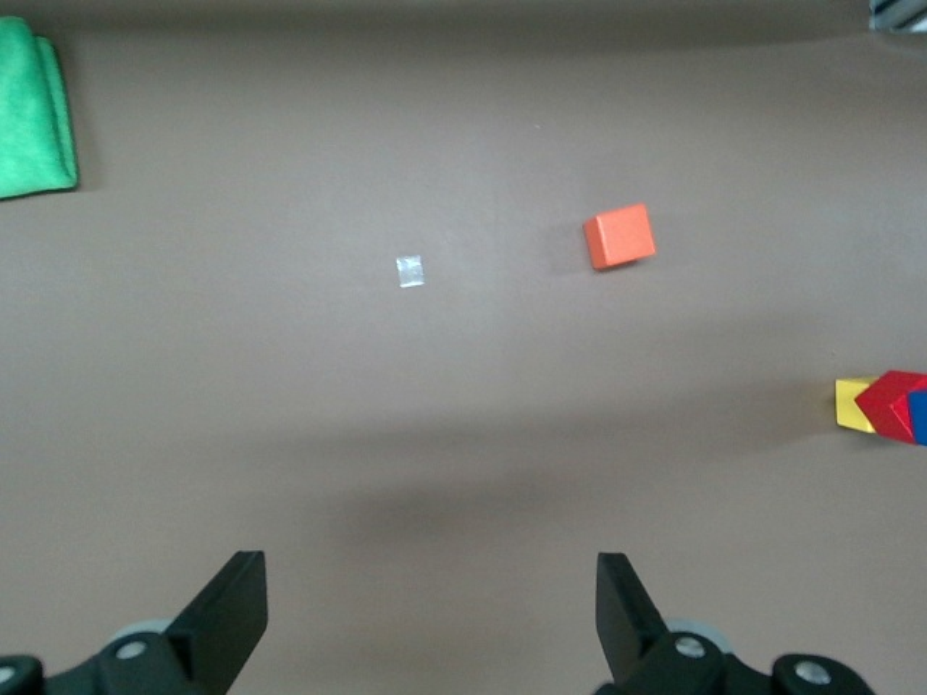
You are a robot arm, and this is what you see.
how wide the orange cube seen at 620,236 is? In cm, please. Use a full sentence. The estimated width of the orange cube seen at 620,236 is 6.2 centimeters.
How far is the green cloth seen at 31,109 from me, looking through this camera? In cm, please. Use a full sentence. In this image, the depth of the green cloth seen at 31,109 is roughly 53.6 centimeters.
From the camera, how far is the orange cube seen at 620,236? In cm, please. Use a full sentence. In this image, the depth of the orange cube seen at 620,236 is roughly 53.6 centimeters.
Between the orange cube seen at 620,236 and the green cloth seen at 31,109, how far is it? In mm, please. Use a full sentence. The estimated distance from the orange cube seen at 620,236 to the green cloth seen at 31,109 is 579 millimeters.
